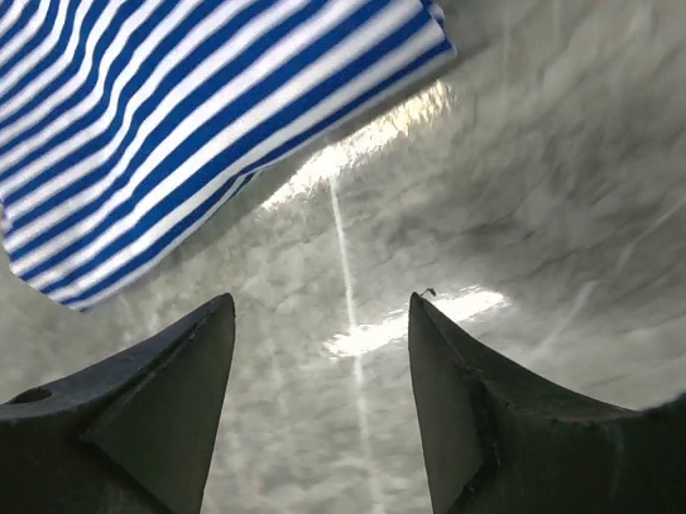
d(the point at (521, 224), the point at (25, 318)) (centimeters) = 28.7
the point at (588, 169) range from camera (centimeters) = 14.5
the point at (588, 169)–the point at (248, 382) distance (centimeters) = 16.7
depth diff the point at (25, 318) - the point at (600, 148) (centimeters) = 15.3
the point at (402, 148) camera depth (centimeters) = 16.5
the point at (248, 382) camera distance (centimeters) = 23.2
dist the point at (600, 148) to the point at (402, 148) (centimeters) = 5.9
